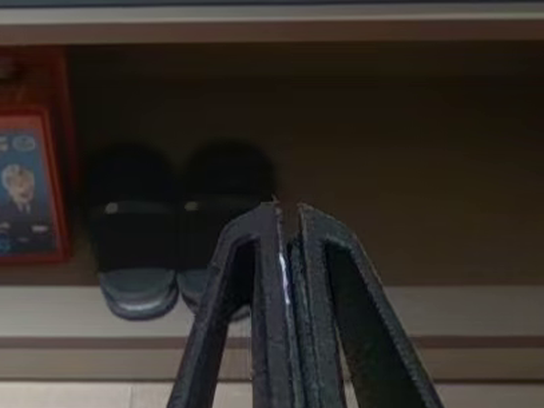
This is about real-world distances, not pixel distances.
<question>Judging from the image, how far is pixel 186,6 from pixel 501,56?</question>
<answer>About 68.1 centimetres.</answer>
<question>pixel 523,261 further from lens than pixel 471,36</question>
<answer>Yes.</answer>
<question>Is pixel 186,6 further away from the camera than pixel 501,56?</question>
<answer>No.</answer>
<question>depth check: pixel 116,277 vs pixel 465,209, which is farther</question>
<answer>Pixel 465,209.</answer>
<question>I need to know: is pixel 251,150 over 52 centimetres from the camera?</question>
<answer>Yes.</answer>
